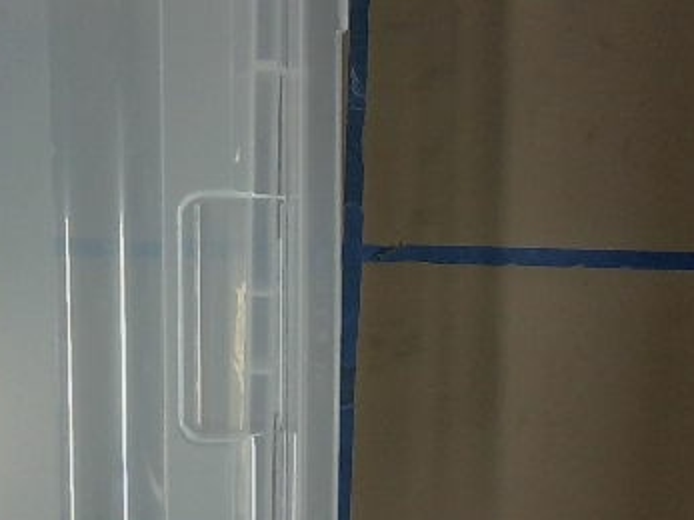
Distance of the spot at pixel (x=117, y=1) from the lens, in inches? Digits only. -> 17.0
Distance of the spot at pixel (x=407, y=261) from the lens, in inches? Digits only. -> 19.8
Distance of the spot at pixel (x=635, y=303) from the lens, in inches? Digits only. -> 20.5
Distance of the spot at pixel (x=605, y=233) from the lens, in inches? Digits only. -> 20.3
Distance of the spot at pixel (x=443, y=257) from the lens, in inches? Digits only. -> 19.9
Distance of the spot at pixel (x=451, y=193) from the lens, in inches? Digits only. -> 19.8
